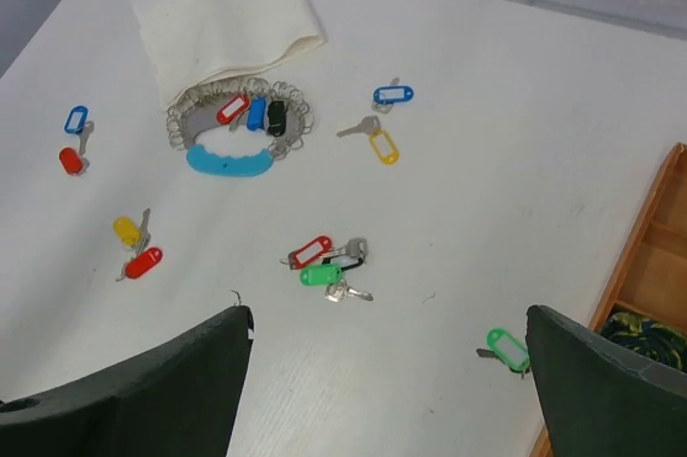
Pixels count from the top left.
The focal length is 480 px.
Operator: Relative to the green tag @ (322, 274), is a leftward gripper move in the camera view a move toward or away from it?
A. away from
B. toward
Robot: B.
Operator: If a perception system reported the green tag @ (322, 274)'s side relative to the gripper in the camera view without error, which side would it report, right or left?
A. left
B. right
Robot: A.
